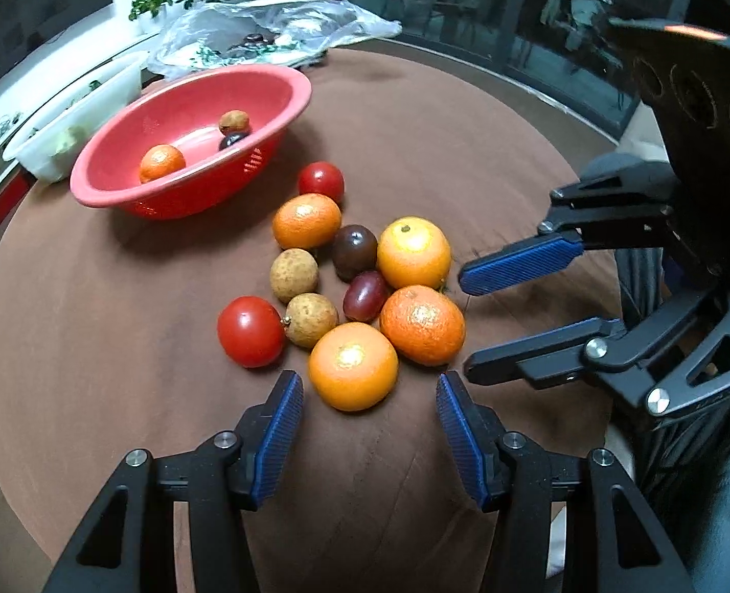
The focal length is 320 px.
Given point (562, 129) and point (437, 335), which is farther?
point (562, 129)

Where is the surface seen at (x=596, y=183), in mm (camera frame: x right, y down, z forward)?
(119, -59, 123)

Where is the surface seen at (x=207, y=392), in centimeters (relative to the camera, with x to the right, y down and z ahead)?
(-7.8, 4.7, 13.6)

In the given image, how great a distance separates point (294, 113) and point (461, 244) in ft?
0.431

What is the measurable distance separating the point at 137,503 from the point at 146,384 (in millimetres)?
110

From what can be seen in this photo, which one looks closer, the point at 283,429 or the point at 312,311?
the point at 283,429

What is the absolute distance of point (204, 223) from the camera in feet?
0.624

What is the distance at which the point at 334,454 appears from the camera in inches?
5.00

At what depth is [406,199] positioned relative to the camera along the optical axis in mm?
209

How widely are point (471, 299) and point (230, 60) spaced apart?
0.356 meters

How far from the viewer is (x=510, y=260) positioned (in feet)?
0.419

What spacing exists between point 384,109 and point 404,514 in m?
0.330

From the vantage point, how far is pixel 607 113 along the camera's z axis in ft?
4.361

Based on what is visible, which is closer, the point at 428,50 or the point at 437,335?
the point at 437,335

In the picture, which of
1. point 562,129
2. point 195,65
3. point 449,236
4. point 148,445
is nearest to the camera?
point 148,445

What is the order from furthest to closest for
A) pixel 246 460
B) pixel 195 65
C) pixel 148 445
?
pixel 195 65 > pixel 148 445 > pixel 246 460

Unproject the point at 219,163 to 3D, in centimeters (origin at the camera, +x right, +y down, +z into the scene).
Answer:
(-7.5, -6.8, 13.9)

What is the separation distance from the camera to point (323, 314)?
0.138 metres

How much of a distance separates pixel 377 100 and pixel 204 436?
33.1cm

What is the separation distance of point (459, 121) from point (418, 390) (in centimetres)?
27.0

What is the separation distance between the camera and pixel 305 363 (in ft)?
0.485

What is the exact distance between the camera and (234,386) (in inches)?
5.48

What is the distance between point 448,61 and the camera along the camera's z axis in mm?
1642
